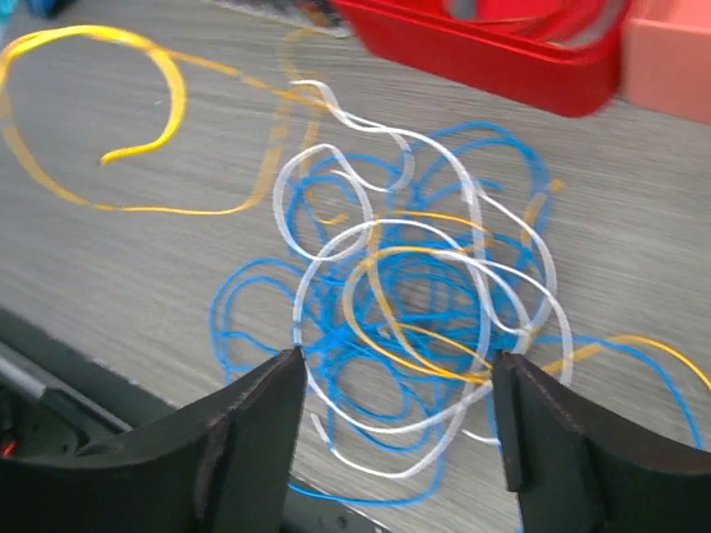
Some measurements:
Question: How far is the red square plastic bin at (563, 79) in front of your fingers, counting only the gripper's forward direction? A rough figure will do.
Answer: 17 centimetres.

Question: In the left-right direction, how far is the red square plastic bin from the fingers? A rough figure will do.
Answer: Right 8 centimetres.

